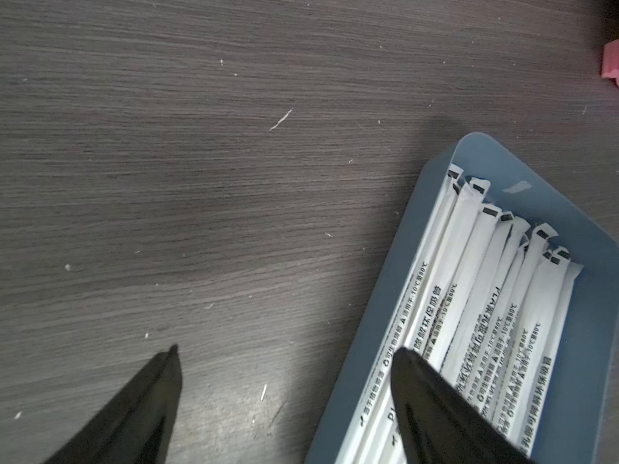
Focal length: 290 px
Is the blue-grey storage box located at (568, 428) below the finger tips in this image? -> Yes.
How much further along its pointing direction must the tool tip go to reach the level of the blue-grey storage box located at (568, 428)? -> 6.0 centimetres.
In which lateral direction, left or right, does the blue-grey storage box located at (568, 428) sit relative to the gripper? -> Right.
